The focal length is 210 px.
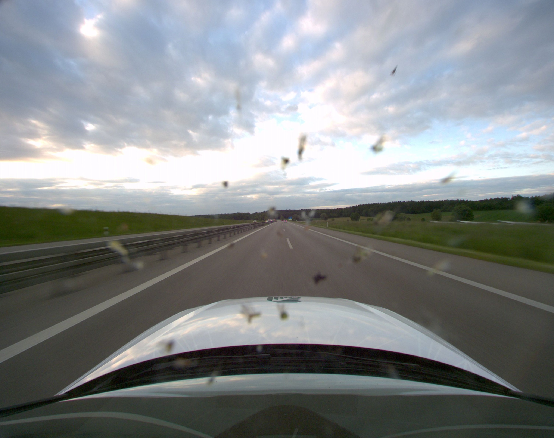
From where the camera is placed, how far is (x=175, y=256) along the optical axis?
30.2ft

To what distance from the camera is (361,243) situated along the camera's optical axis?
12.8 meters

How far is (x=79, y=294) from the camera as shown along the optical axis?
4494 mm

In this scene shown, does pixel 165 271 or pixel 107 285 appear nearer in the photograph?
pixel 107 285

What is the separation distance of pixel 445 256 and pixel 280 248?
6.99 metres

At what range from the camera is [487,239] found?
981cm

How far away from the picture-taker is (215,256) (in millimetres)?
8564

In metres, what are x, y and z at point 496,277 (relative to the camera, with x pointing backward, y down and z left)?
(-5.26, 1.49, -5.47)

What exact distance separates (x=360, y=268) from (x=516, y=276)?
3.76 meters

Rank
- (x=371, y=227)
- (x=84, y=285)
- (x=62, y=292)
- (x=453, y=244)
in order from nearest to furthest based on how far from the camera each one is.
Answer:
(x=62, y=292) → (x=84, y=285) → (x=453, y=244) → (x=371, y=227)

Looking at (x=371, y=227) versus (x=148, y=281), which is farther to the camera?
(x=371, y=227)

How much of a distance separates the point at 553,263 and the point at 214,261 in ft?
35.8

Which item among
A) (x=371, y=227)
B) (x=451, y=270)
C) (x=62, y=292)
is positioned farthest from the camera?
(x=371, y=227)

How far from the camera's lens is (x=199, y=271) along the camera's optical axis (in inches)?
240

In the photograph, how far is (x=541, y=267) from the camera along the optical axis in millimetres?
6161

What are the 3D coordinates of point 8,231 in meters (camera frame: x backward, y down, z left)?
(-19.13, 1.27, 25.10)

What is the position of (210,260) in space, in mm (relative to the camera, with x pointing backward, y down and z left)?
(-7857, 1591, 2659)

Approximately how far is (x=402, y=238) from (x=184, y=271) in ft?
53.1

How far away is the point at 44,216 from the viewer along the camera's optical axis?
86.1 feet

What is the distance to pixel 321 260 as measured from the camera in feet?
25.0

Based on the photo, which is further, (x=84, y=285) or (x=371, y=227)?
(x=371, y=227)

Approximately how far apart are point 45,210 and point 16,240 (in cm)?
1861

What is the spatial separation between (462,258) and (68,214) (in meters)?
44.9
